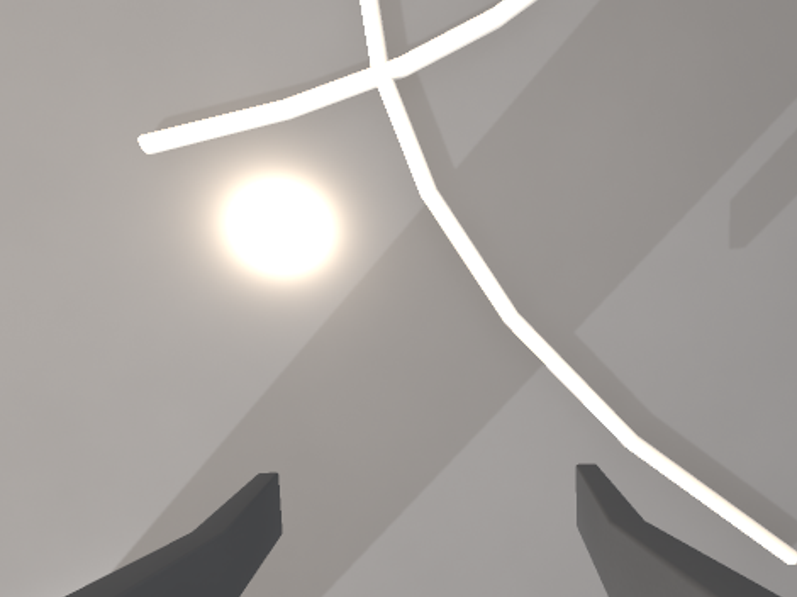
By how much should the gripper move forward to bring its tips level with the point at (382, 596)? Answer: 4.5 centimetres.
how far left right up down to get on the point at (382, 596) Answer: Left 2.0 centimetres; down 6.1 centimetres.
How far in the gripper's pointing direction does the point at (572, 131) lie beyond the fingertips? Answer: 4.8 centimetres.
